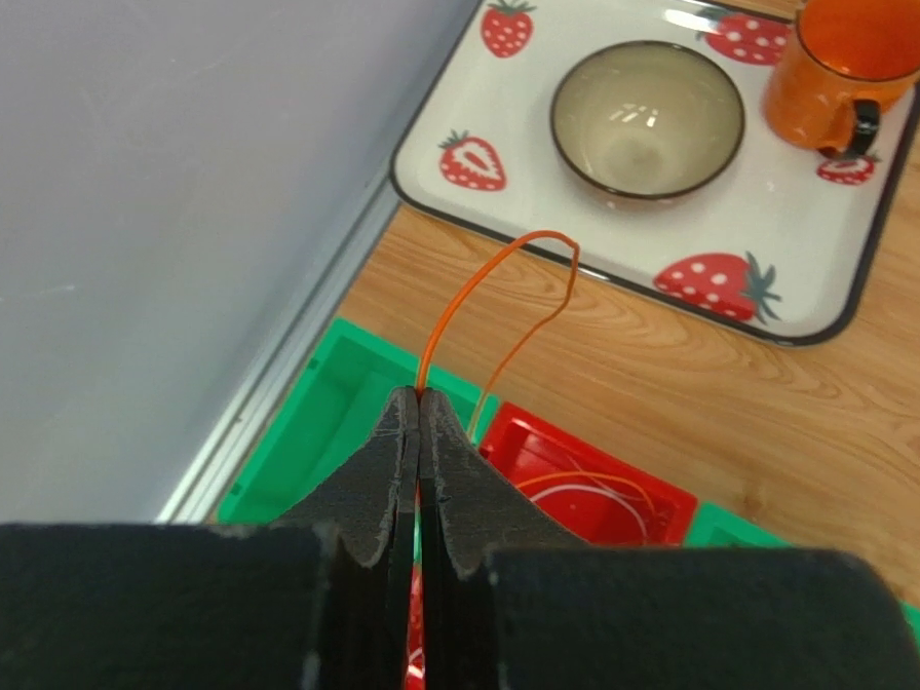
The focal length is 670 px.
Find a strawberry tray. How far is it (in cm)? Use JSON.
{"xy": [749, 252], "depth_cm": 47.8}
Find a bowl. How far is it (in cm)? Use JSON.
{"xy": [648, 121], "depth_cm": 49.2}
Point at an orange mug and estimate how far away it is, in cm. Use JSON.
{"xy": [863, 46], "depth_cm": 46.3}
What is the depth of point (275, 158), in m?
0.472
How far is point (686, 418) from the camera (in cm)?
45.0
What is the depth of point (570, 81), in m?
0.474
